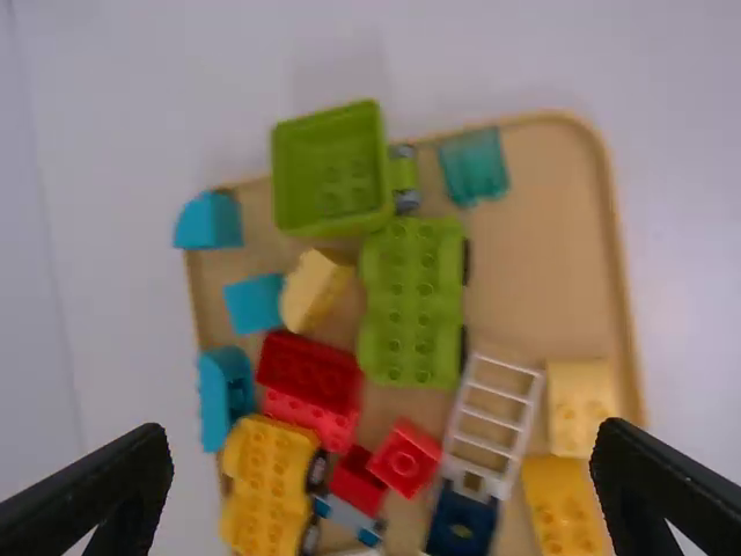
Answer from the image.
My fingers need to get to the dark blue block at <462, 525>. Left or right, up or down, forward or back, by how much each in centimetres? right 4.1cm, down 13.7cm, forward 7.9cm
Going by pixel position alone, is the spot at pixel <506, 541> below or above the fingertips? below
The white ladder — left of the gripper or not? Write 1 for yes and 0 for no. 0
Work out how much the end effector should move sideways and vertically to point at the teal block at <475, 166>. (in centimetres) right 5.1cm, up 2.1cm
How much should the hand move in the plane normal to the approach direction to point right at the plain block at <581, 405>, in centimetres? right 10.3cm, down 8.7cm
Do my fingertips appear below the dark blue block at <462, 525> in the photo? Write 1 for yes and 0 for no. 0
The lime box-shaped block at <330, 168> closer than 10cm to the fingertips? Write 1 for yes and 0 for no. 0
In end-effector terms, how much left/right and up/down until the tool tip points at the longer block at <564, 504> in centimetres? right 9.8cm, down 13.9cm
